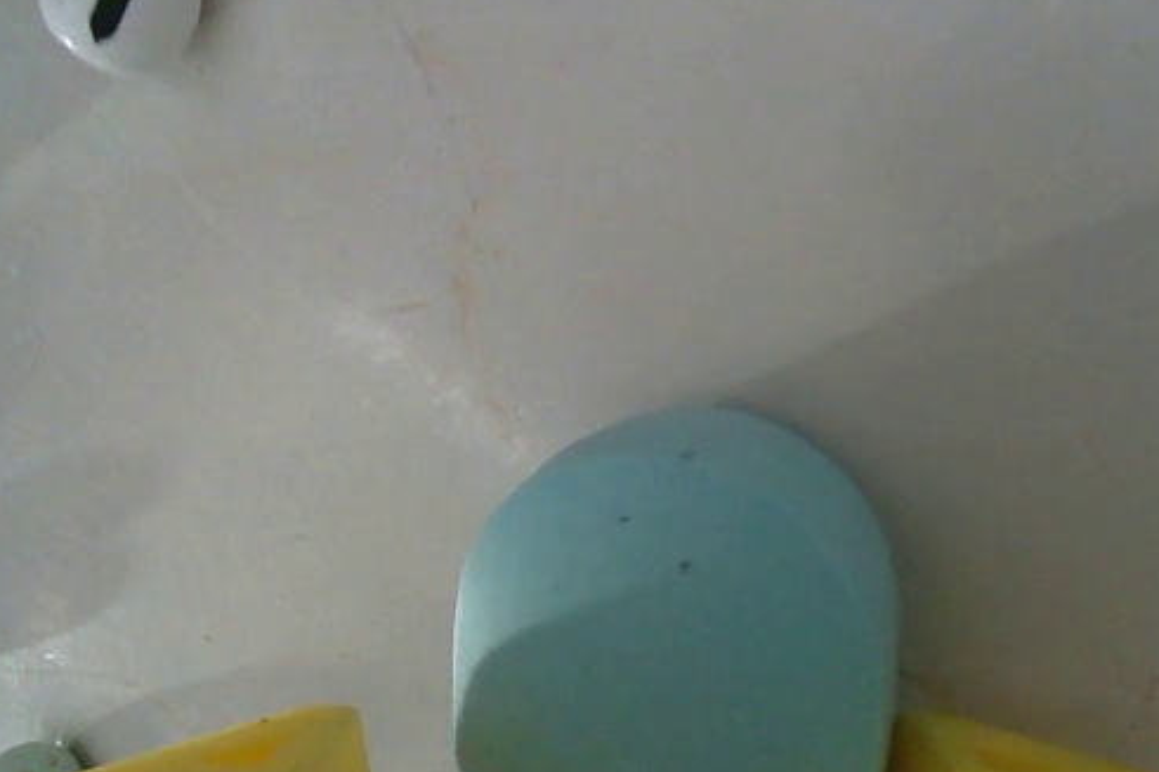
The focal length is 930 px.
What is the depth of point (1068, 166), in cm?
8.0
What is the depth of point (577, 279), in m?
0.099
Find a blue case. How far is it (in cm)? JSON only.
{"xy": [676, 681], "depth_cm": 8.2}
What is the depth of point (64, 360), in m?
0.131
